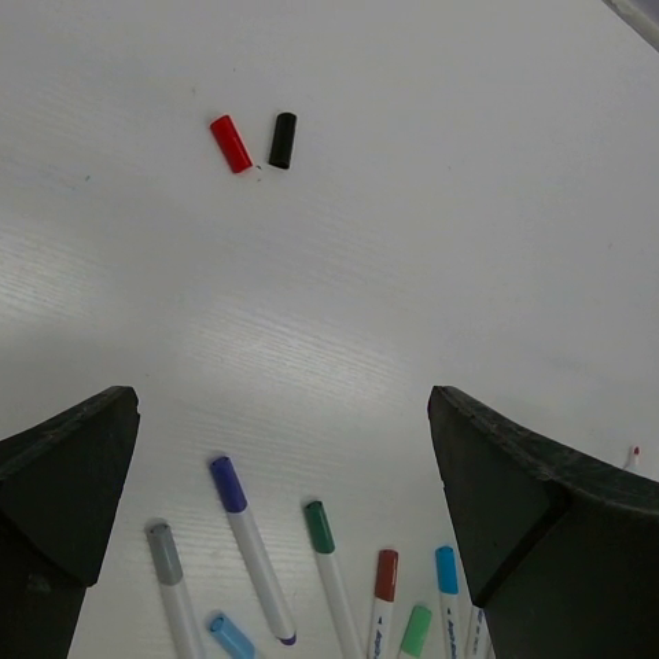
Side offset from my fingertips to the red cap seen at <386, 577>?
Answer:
6.0 cm to the right
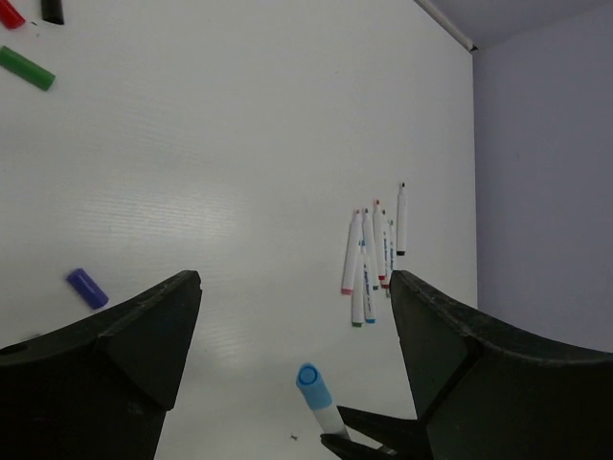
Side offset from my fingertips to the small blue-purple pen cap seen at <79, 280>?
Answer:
15.4 cm to the left
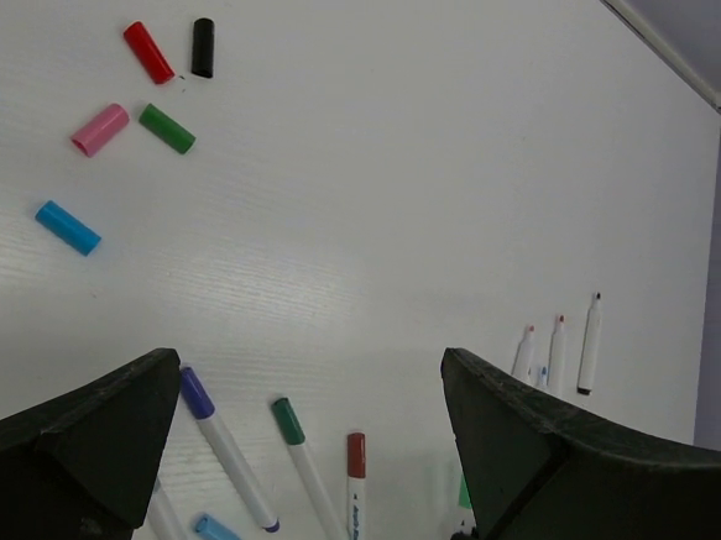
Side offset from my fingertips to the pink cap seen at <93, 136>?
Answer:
11.4 cm to the left
